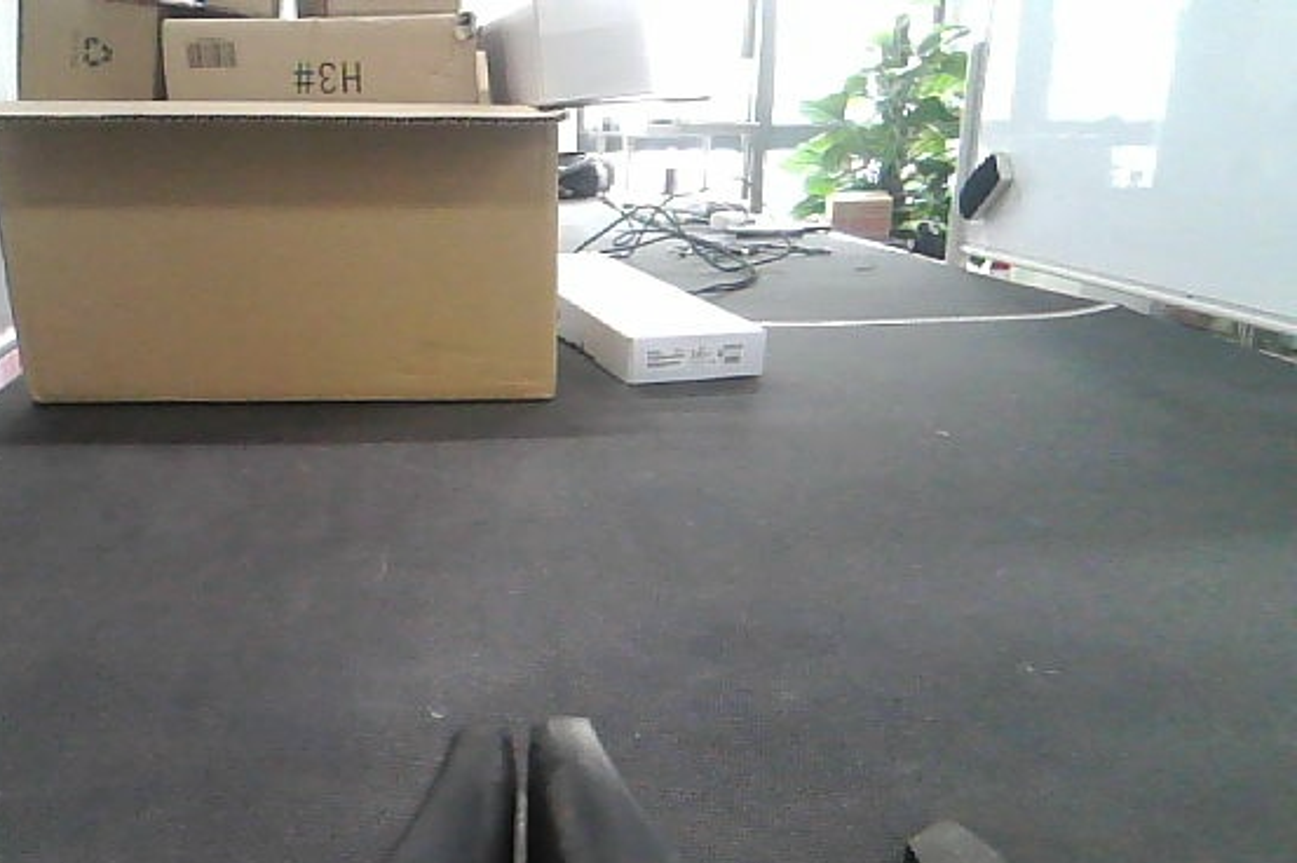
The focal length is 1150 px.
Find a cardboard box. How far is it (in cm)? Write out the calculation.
Pixel: (205, 252)
Opposite edges: (3, 250), (554, 250)
Apparent span = 554 - 3 = 551 px
Physical span ~ 44.9 cm
Distance from the camera = focal length * physical span / apparent span = 1150 * 44.9 / 551 = 93.7 cm
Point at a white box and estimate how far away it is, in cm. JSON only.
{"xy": [643, 327], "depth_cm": 111.2}
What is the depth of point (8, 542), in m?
0.705
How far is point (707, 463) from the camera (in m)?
0.860
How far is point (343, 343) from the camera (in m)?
0.994
